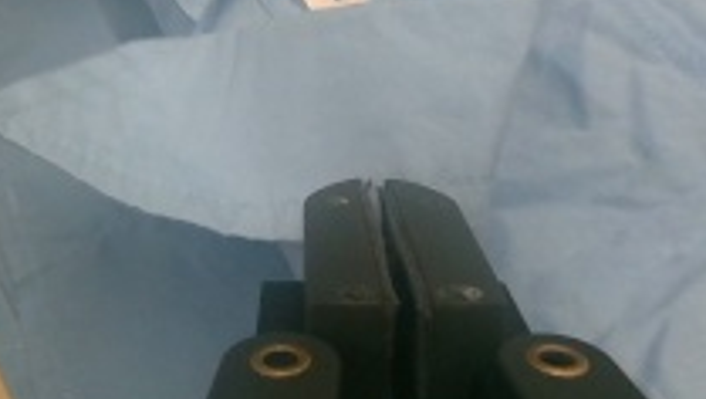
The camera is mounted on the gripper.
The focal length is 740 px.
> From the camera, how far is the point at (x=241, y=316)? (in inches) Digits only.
5
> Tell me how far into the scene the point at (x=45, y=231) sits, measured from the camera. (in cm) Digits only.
16
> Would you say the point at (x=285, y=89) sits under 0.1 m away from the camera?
No
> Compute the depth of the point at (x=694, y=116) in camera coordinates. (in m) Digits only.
0.14
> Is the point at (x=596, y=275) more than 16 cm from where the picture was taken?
No
